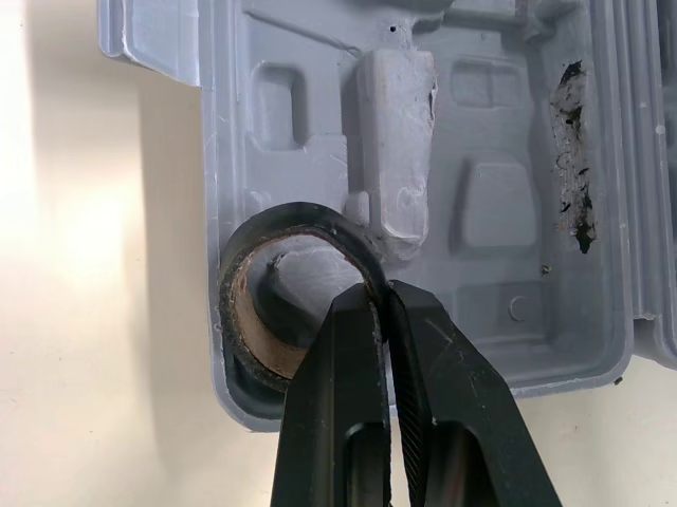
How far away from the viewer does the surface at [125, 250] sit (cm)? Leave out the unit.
9.8

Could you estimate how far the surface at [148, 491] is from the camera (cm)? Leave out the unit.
9.9

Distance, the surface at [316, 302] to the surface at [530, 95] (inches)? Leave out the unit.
3.6

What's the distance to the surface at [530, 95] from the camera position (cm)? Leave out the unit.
12.7

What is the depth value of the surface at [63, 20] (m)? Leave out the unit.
0.094

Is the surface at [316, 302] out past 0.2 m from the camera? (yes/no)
no

